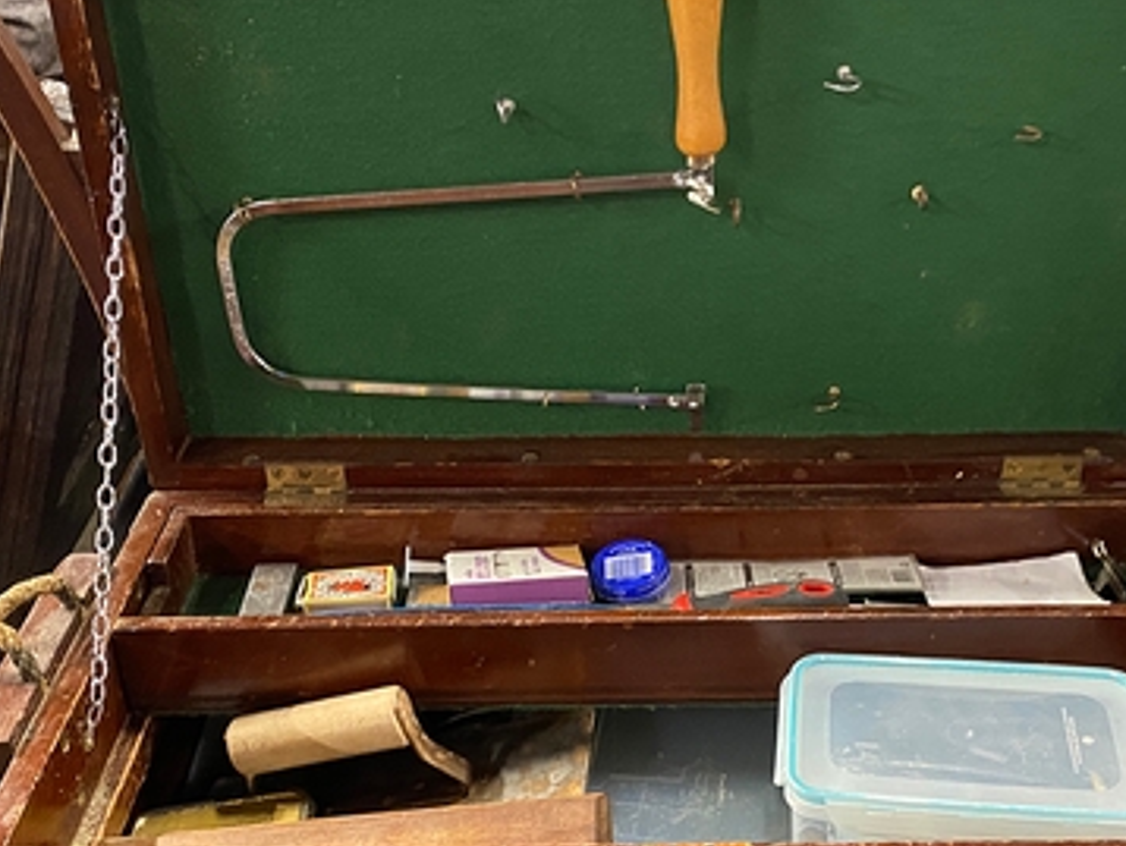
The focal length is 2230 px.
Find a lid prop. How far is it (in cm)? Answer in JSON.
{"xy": [111, 423], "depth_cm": 109.7}
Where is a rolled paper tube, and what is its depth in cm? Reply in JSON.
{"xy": [334, 734], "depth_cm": 112.3}
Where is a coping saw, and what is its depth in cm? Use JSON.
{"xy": [690, 180], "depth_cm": 115.0}
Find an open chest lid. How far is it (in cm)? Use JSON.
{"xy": [640, 259], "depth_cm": 118.9}
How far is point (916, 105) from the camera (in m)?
1.145
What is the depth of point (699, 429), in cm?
124.4
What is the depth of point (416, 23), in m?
1.110
